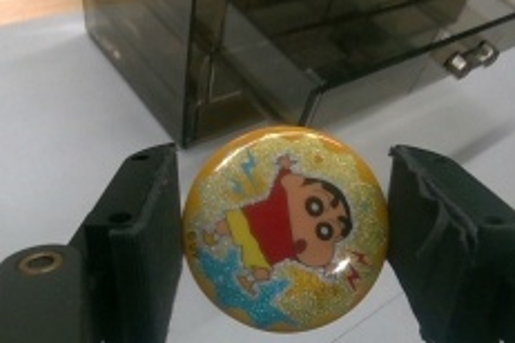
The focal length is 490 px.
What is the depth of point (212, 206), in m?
0.095
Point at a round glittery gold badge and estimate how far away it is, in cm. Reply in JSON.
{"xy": [286, 230], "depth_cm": 9.3}
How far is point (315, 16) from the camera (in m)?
0.258
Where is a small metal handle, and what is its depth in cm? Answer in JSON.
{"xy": [469, 59], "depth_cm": 24.2}
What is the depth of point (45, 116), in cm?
28.1
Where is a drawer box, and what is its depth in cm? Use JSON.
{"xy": [315, 30], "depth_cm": 26.0}
